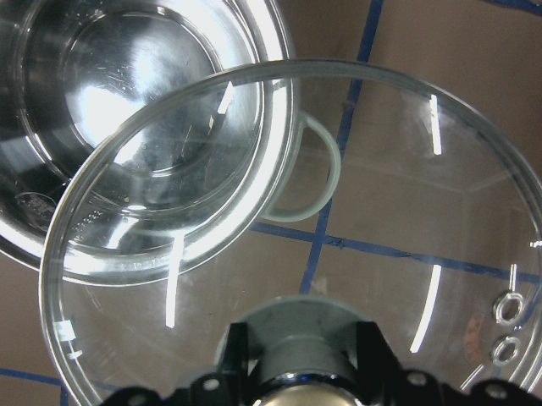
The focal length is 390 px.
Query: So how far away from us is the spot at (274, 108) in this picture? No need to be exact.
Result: 9in.
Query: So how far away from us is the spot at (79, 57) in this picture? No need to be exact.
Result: 13in.
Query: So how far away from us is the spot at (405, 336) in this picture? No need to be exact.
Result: 15in.
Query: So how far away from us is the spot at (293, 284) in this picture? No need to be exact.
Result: 16in.
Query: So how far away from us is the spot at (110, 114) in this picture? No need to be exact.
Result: 13in.
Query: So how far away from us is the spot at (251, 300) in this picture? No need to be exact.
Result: 15in.
